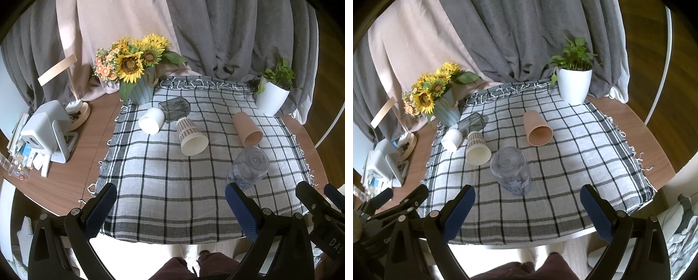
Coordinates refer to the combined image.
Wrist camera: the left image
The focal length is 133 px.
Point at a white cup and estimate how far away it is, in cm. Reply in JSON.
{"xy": [151, 123], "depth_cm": 37.8}
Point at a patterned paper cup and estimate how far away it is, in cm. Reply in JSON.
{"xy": [190, 138], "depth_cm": 31.2}
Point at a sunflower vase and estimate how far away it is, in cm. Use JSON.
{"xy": [138, 71], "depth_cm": 32.7}
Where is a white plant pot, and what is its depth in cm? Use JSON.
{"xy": [271, 99], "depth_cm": 39.3}
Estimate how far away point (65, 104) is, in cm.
57.1
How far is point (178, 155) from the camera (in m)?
0.361
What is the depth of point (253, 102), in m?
0.511
